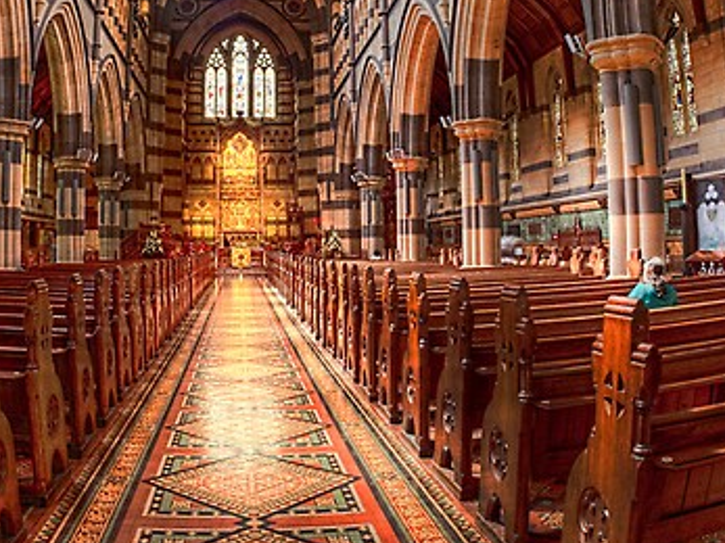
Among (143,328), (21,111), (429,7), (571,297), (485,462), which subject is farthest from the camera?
(429,7)

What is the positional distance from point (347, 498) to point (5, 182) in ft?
38.6

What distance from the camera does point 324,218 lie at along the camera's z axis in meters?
30.1

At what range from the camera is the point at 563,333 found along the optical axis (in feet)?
13.4

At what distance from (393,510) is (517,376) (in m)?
1.09

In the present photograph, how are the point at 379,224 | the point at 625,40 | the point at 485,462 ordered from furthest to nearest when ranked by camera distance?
the point at 379,224
the point at 625,40
the point at 485,462

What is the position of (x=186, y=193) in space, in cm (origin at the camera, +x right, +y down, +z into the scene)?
(-816, -368, 3364)

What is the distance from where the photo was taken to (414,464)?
4846 mm

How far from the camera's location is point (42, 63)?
22.3 m

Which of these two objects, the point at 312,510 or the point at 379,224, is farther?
the point at 379,224

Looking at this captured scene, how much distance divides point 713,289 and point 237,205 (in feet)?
95.5

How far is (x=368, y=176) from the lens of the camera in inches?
936

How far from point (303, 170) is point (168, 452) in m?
28.7

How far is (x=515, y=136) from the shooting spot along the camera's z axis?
21.9m

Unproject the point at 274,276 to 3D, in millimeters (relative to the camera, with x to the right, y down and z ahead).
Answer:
(-2859, 73, 23832)

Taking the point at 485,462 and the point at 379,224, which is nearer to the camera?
the point at 485,462

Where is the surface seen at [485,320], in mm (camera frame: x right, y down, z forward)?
(788, 291, 5074)

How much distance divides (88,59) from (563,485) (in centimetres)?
1788

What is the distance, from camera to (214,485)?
4.37m

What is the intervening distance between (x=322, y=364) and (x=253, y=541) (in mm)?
4918

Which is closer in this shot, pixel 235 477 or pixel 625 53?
pixel 235 477

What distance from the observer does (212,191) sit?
33689 mm

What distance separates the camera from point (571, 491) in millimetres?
2899
